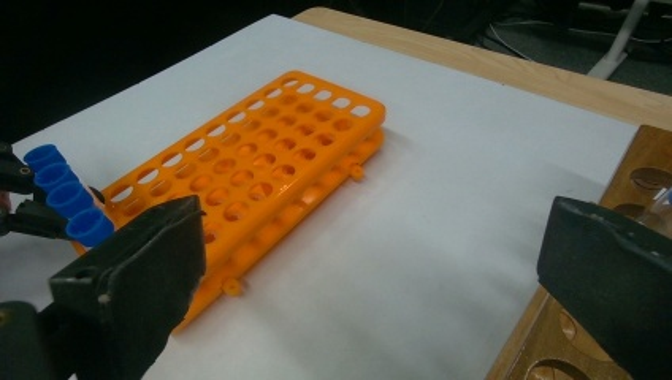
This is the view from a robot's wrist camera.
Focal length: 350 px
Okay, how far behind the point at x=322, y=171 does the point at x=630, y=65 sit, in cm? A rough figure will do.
113

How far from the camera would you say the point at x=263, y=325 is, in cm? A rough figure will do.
23

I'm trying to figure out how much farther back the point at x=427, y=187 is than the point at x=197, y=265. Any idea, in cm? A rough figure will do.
21

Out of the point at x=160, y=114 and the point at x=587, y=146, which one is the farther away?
point at x=160, y=114

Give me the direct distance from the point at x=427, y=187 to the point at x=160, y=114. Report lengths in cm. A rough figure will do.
33

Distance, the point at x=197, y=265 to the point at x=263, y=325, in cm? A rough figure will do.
17

